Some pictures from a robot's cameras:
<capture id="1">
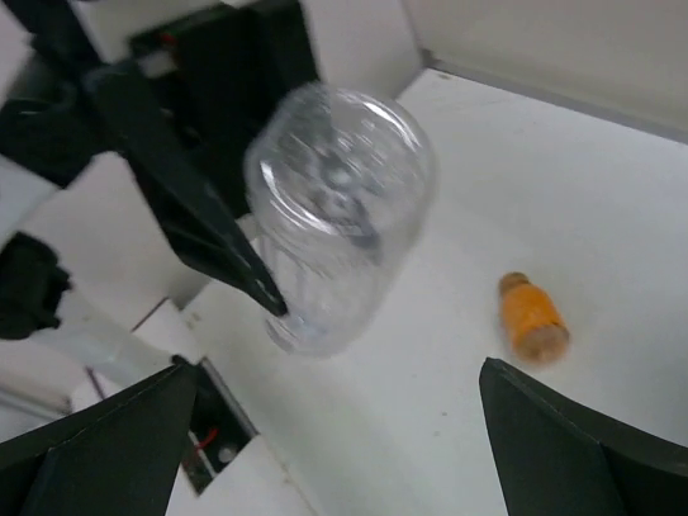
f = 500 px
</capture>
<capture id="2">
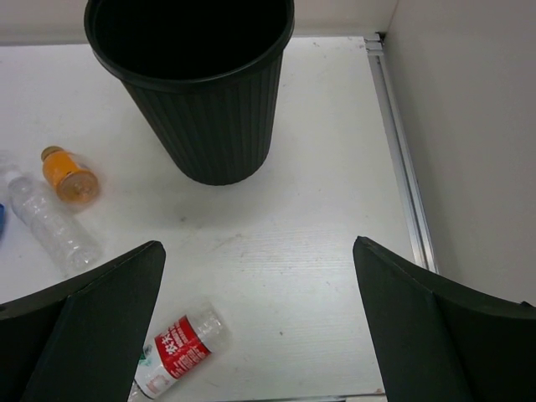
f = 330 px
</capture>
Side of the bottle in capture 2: left.
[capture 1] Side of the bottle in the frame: right.
